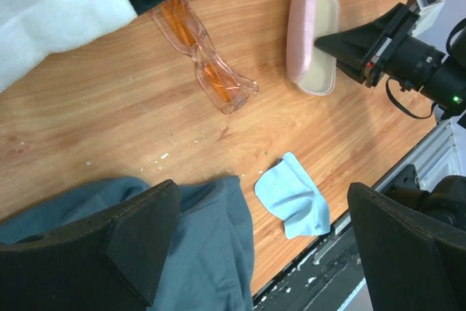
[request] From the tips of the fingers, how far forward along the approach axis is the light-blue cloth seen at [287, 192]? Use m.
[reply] 0.134 metres
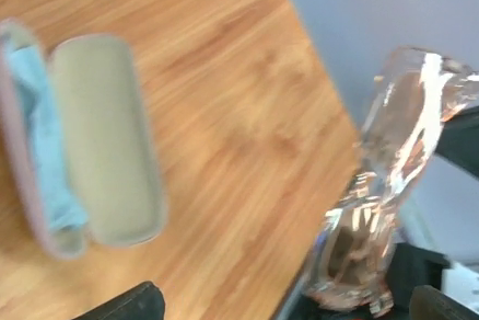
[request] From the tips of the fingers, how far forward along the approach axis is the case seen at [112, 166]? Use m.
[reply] 0.193 metres
